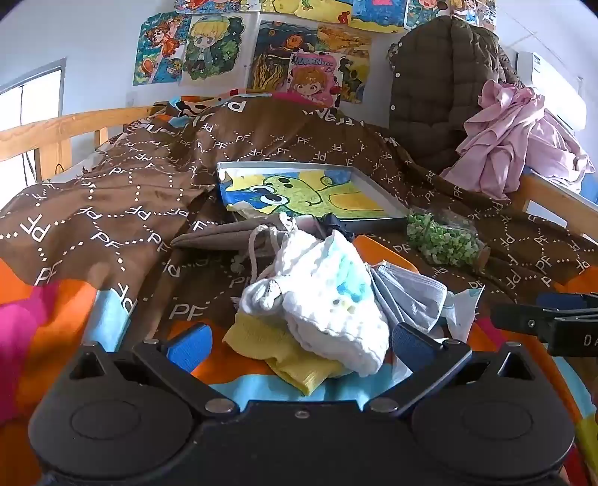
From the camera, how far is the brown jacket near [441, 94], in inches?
29.7 inches.

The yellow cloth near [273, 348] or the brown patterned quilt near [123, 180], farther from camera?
The brown patterned quilt is deeper.

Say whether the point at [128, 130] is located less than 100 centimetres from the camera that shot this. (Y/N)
Y.

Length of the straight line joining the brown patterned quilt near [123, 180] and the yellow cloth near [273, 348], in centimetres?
It's about 32.9 centimetres.

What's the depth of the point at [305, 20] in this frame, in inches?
About 36.1 inches.

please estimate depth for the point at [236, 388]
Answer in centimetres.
About 17.8 centimetres.

